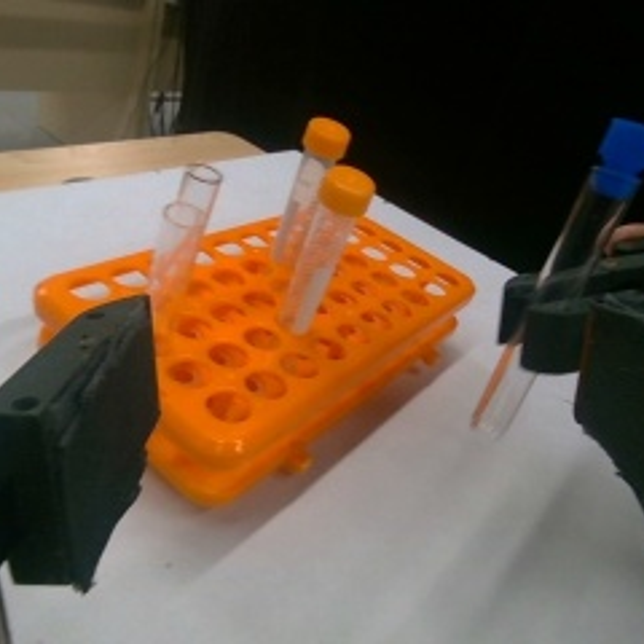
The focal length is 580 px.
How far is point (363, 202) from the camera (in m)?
0.23
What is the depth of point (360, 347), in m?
0.28
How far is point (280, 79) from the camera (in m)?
1.42
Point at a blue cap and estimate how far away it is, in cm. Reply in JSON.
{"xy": [634, 140], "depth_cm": 16.8}
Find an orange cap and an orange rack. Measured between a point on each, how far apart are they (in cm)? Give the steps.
Orange cap: pixel (344, 194), depth ≈ 22.6 cm
Orange rack: pixel (258, 385), depth ≈ 24.8 cm
Gap in the image plane ≈ 8.4 cm
Depth gap = 24.8 − 22.6 = 2.2 cm
Straight-line distance = √(gap in the image plane² + depth gap²) = √(8.4² + 2.2²) = 8.7 cm
